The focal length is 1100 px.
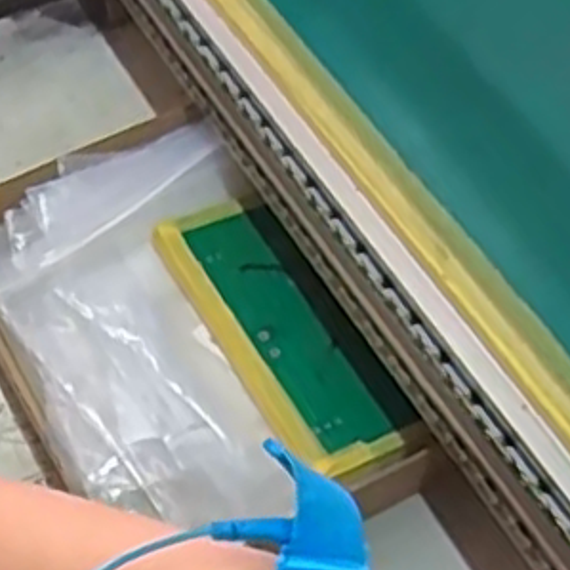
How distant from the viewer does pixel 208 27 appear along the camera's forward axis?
0.487 meters

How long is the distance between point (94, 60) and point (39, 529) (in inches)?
15.79

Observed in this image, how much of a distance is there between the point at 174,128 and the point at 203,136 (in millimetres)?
17

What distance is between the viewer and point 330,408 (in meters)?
0.468

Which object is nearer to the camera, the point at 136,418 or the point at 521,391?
the point at 521,391

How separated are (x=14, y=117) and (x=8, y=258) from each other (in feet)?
0.402

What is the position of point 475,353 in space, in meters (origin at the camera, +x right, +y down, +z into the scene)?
(0.066, 0.024, 0.396)

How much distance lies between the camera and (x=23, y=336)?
48.6 cm

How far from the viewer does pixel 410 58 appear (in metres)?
0.470

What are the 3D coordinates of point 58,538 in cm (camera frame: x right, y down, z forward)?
(-5.8, 6.5, 27.7)

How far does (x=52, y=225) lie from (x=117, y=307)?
0.052m

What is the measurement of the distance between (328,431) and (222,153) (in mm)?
149

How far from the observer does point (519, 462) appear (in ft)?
1.247

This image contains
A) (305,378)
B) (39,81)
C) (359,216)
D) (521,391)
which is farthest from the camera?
(39,81)

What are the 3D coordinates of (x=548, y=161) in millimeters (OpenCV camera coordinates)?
(102, -49, 448)

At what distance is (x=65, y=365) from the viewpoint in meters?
0.479

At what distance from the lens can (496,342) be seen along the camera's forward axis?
0.393m

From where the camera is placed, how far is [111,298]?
497mm

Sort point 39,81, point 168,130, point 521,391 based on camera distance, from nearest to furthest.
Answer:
point 521,391
point 168,130
point 39,81

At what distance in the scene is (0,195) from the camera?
51.1 cm

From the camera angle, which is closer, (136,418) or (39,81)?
(136,418)

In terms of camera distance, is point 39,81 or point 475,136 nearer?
point 475,136
